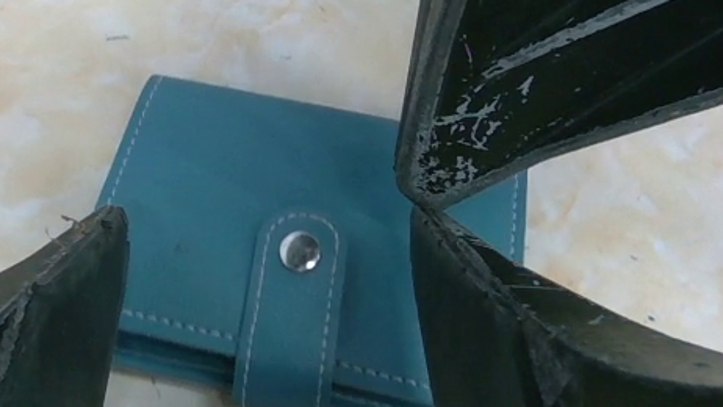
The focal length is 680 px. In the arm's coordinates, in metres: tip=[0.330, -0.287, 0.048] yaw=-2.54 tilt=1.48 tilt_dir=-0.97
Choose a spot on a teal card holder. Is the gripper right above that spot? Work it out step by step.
Teal card holder: at (271, 304)
Where the gripper would land: (266, 252)
Offset right in the image ~ 0.001 m
Offset up in the image ~ -0.013 m
Image right, in the arm's axes = (cos(yaw), sin(yaw)) = (cos(-2.54), sin(-2.54)) = (-0.824, -0.566)
Image up, in the arm's axes = (-sin(yaw), cos(yaw)) = (0.566, -0.824)
Move = offset right * image right + offset up * image up = 0.001 * (-0.824, -0.566) + (-0.013) * (0.566, -0.824) = (-0.008, 0.010) m
Target = tip + move = (0.330, -0.287) + (-0.008, 0.010) = (0.322, -0.277) m
Distance to move = sqrt((-0.008)**2 + 0.010**2) = 0.013 m
Lined up (within 0.02 m)? 0.013 < 0.02, so yes
